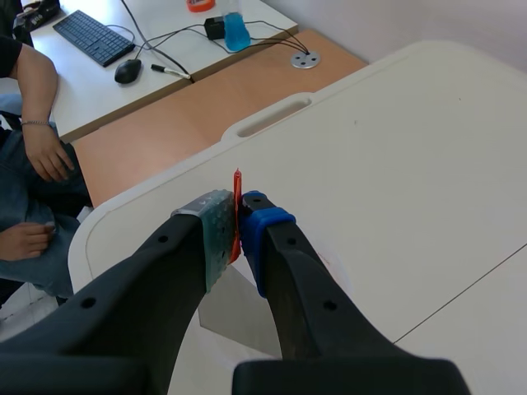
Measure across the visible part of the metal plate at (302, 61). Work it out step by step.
Real size ≈ 7.4 cm
Opposite edges: (291, 60), (319, 60)
Size in the image = 319 - 291 = 28 px
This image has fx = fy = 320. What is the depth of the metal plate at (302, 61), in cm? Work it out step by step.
Depth = focal length × real size / size in the image = 320 × 7.4 / 28 = 84.6 cm
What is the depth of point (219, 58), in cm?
86.5
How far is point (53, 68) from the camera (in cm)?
87.4
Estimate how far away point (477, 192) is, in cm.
30.8
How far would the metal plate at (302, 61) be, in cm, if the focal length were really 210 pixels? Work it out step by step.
Depth = focal length × real size / size in the image = 210 × 7.4 / 28 = 55.5 cm
